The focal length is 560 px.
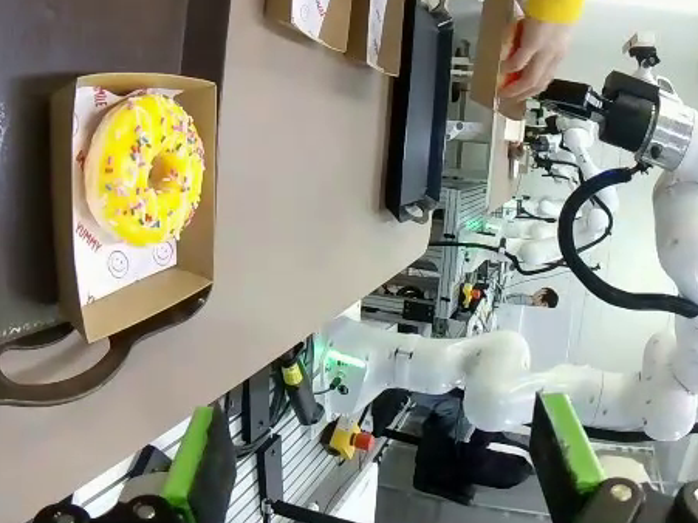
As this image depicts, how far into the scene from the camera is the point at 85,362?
0.323 meters

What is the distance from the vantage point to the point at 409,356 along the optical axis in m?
1.056

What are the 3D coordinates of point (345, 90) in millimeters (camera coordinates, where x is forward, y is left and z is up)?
(666, 6, 209)

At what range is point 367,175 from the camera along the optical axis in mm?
775

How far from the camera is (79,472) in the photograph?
0.333m

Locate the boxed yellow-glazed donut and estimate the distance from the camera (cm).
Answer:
[143, 167], 30.6 cm

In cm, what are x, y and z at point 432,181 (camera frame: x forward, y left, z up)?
(108.3, -16.3, 15.6)

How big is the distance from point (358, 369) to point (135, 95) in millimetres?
829

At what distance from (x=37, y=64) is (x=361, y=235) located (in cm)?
56.9

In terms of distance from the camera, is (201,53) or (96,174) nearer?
(96,174)

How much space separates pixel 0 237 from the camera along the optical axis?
259 millimetres

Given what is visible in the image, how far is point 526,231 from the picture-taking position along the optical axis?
341.4cm

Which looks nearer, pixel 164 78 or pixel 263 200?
pixel 164 78

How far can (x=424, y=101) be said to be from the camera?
990 millimetres

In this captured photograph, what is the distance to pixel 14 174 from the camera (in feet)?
0.861

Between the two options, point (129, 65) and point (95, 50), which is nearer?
point (95, 50)

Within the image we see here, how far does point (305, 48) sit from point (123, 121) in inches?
12.07

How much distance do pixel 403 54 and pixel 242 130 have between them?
0.431m
